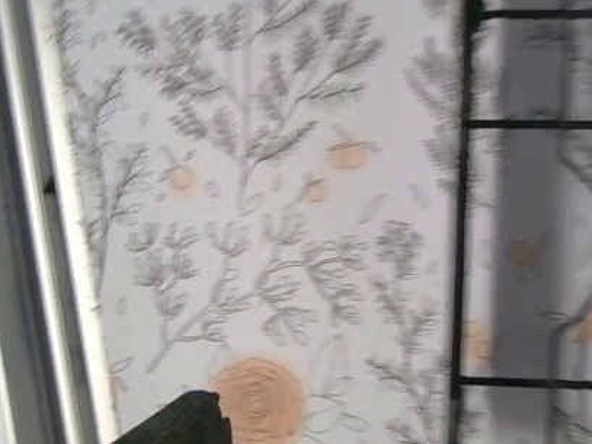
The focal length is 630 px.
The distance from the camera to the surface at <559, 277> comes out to 224 millimetres.
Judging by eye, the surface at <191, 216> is 263 millimetres from the camera.
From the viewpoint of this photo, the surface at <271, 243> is 255 millimetres away.
